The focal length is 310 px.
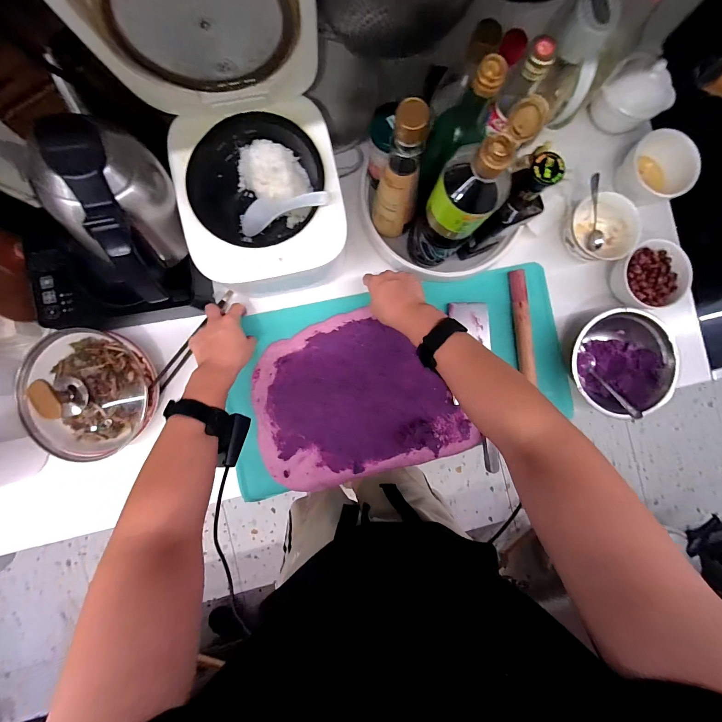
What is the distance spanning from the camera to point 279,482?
545 millimetres

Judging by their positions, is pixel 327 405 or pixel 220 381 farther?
pixel 327 405

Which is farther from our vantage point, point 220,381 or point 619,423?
point 619,423

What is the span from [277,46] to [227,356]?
363mm

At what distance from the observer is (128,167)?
0.341 meters

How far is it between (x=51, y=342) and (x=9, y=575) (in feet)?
5.569

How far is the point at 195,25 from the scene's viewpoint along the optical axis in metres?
0.305

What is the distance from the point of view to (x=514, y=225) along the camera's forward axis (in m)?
0.435

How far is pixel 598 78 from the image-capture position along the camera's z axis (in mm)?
500

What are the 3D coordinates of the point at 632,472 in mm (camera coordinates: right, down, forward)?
(1412, 582, 1628)

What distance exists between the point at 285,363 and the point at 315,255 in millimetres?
206

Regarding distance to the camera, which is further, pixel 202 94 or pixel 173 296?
pixel 173 296

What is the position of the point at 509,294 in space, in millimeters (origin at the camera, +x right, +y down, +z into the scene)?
(273, -122, 577)

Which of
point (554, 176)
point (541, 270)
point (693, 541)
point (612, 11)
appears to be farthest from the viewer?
point (693, 541)

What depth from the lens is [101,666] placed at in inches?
8.29

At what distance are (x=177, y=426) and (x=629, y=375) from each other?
0.735 metres

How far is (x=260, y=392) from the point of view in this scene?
0.541m

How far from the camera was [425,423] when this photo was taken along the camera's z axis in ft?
1.806

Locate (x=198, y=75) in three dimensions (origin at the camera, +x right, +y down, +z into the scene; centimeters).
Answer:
(-18.4, -32.4, 35.5)

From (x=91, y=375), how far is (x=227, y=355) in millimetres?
252

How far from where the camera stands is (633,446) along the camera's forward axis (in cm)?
157.0

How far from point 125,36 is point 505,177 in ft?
1.297

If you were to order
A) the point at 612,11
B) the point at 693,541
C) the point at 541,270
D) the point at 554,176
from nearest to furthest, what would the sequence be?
the point at 554,176 < the point at 612,11 < the point at 541,270 < the point at 693,541
